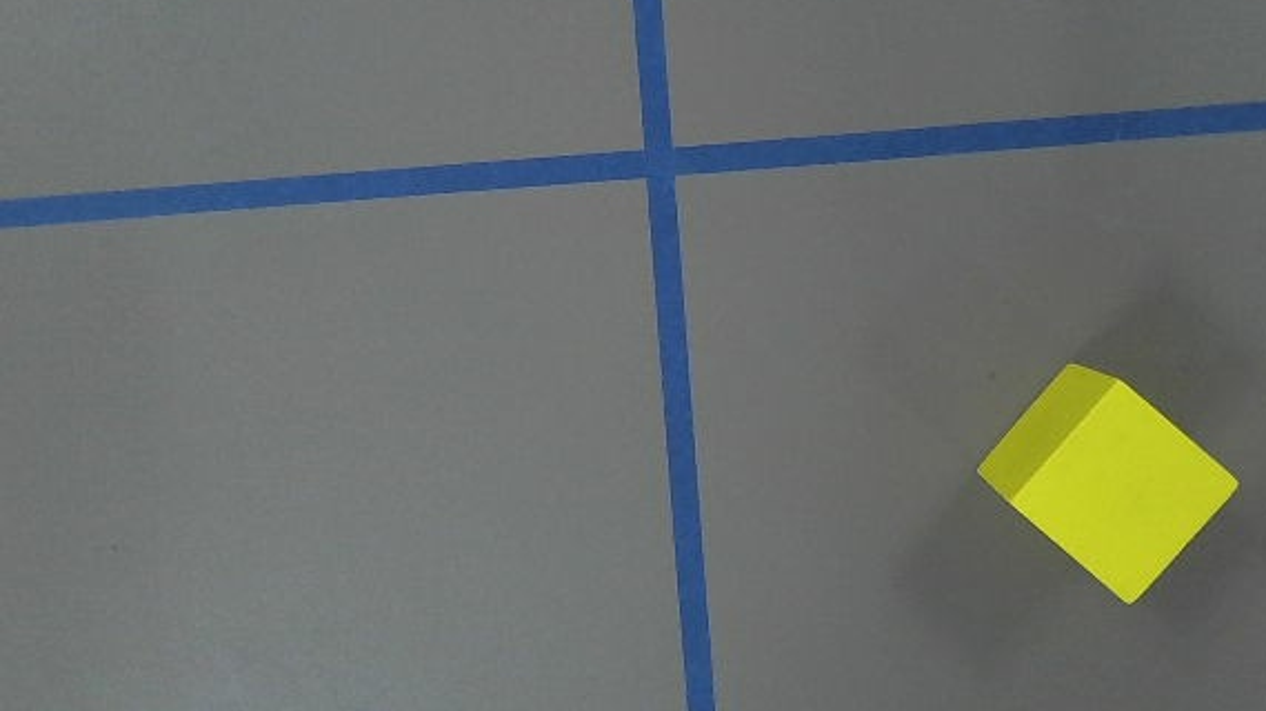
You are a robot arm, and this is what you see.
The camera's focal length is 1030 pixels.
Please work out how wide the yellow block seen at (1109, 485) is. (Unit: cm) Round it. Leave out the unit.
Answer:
7
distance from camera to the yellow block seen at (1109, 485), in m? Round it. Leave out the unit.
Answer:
0.32
